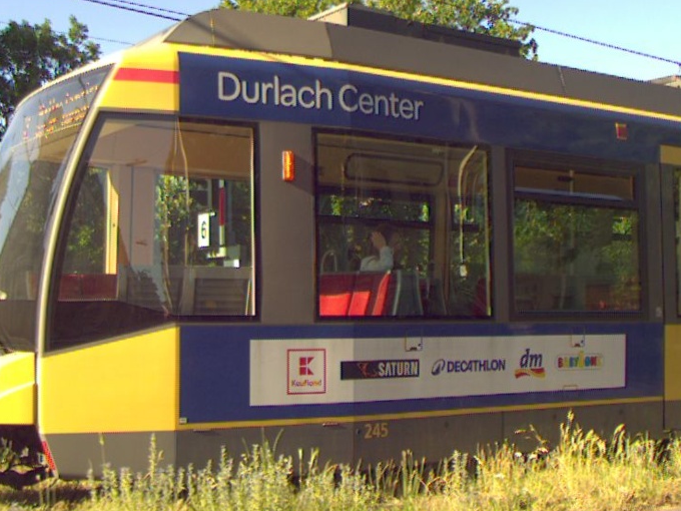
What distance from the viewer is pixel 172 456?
6.04m

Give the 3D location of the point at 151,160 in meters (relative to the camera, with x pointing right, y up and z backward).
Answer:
(-1.65, 0.79, -8.47)

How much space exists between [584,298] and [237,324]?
3.64 meters

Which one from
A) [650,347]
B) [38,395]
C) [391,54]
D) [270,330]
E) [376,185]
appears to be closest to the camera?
[38,395]

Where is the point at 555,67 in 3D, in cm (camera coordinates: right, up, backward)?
(175, 149, -855)

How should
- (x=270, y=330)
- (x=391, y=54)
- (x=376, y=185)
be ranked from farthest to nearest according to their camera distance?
1. (x=376, y=185)
2. (x=391, y=54)
3. (x=270, y=330)

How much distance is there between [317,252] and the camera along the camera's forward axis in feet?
24.0

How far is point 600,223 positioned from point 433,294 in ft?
6.12

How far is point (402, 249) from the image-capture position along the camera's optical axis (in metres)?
10.4

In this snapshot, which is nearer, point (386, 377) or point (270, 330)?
point (270, 330)

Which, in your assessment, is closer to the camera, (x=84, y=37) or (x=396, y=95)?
(x=84, y=37)

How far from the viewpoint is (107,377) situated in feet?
19.1

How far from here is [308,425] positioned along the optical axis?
6.54m

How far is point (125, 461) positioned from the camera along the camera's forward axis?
5.83 meters

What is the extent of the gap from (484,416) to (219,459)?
226 cm

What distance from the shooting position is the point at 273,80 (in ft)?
21.4

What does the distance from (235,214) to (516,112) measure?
2653 mm

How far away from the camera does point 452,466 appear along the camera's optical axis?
6816mm

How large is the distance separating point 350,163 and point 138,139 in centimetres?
226

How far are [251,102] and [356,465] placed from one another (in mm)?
2475

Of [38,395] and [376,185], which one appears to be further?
[376,185]

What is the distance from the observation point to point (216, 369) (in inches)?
244

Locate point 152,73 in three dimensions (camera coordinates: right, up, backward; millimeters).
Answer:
(-1177, 1089, -6105)
